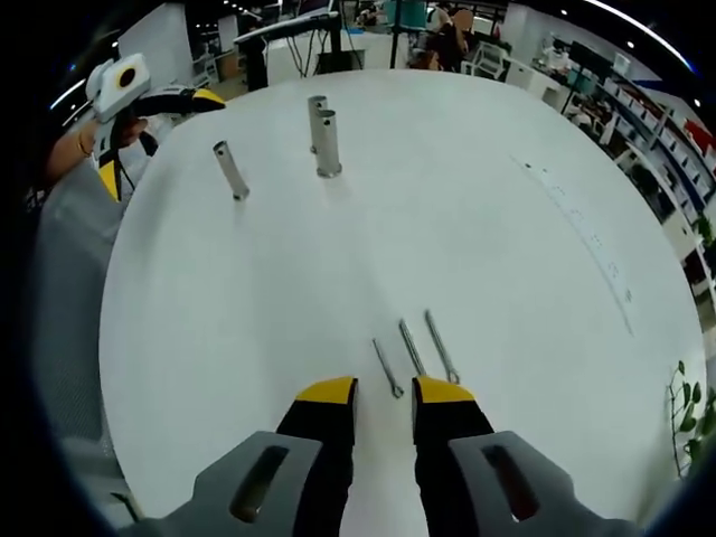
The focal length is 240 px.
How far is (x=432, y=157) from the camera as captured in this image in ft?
0.785

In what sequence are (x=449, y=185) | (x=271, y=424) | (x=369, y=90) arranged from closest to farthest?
(x=271, y=424), (x=449, y=185), (x=369, y=90)

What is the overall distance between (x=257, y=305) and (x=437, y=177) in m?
0.202

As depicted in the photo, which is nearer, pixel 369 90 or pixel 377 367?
pixel 377 367

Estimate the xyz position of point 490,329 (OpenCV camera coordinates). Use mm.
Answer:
(82, 39, 148)

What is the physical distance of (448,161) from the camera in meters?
0.237

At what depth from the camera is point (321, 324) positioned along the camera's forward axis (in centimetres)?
14.7

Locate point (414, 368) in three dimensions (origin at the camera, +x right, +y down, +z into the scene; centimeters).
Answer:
(2.5, 5.9, 13.6)

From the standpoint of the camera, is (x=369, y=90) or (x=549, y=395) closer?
(x=549, y=395)

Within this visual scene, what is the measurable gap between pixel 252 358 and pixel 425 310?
0.394ft

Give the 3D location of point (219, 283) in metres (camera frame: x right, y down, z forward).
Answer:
(-0.120, 0.008, 0.158)

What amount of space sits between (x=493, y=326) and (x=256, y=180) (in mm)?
256

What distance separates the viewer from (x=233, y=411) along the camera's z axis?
11.5cm

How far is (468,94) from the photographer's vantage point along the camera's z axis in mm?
391

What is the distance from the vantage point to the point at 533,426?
11.2 cm

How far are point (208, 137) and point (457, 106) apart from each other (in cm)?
44.3

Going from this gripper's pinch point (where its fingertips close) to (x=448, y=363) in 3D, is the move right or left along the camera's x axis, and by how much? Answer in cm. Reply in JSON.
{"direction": "right", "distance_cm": 4.3}

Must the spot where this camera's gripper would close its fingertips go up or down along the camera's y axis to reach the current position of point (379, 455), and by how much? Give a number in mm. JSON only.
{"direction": "down", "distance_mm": 46}

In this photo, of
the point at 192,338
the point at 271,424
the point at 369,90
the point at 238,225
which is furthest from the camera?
the point at 369,90

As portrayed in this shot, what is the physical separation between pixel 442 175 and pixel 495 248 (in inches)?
3.81

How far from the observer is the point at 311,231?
0.600 ft

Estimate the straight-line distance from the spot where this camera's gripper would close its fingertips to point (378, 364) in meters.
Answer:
0.013

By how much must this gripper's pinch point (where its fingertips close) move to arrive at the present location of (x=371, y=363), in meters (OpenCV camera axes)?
(-0.005, -0.007, 0.012)

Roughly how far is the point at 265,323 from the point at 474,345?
0.462ft

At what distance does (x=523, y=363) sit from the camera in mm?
135

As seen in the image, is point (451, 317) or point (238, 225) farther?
point (238, 225)

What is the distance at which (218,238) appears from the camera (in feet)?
0.584
